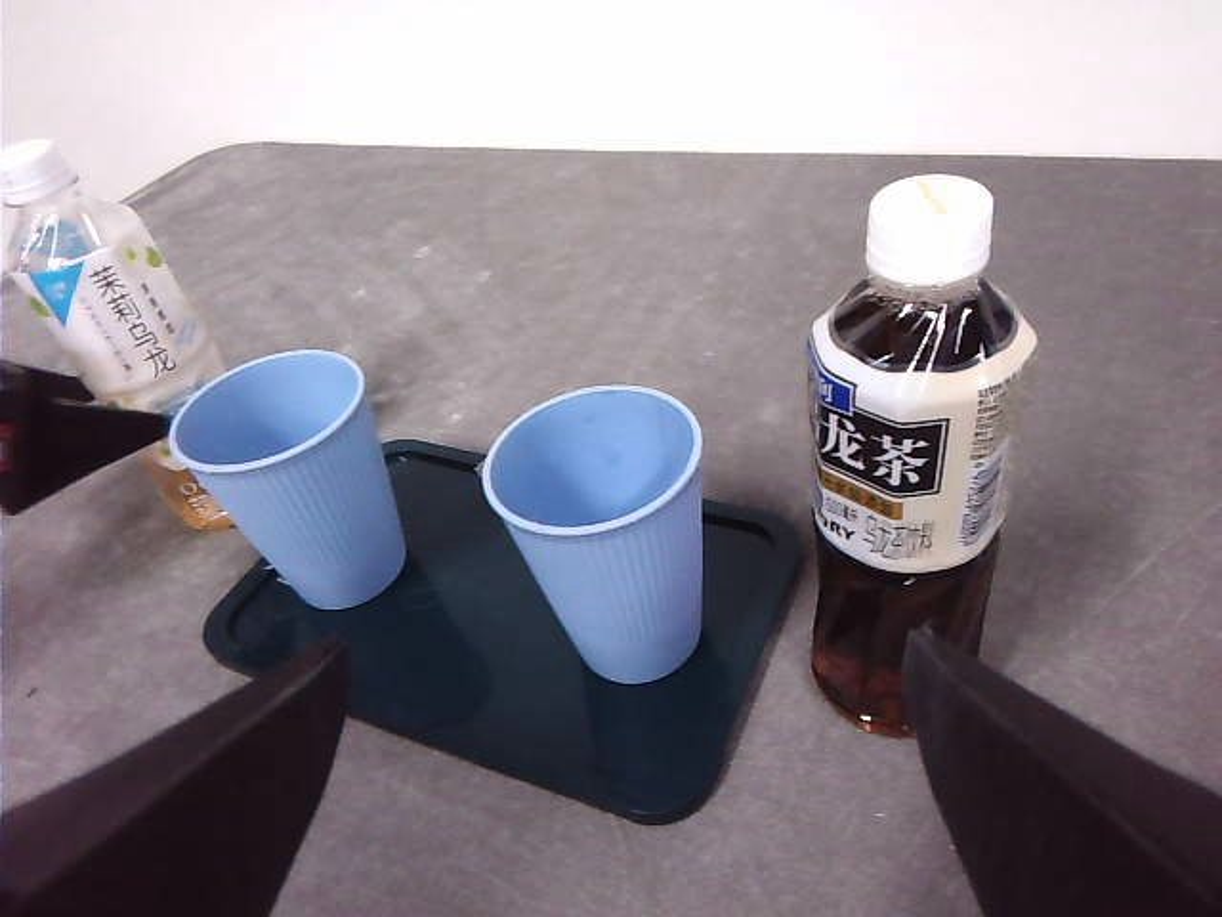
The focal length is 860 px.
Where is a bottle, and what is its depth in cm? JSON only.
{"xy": [923, 348], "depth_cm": 22.4}
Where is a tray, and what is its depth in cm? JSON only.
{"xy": [468, 669], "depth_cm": 38.3}
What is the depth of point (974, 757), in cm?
10.1
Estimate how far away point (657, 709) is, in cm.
35.4
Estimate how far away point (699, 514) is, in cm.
32.6
